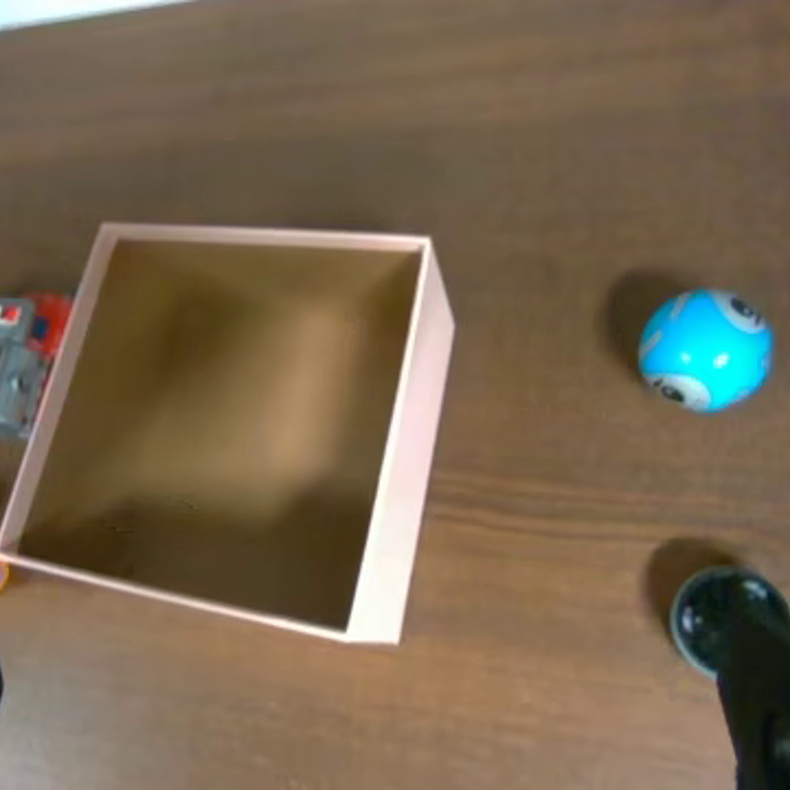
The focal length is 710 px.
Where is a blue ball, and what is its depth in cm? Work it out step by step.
Pixel: (707, 336)
Edges: (680, 402), (734, 294)
Size in the image = √((734 − 680)² + (402 − 294)²) = 121 px
True size ≈ 5.7 cm
Depth = focal length × true size / size in the image = 710 × 5.7 / 121 = 33.4 cm
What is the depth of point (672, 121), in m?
0.436
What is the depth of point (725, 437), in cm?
37.0
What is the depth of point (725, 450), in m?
0.367
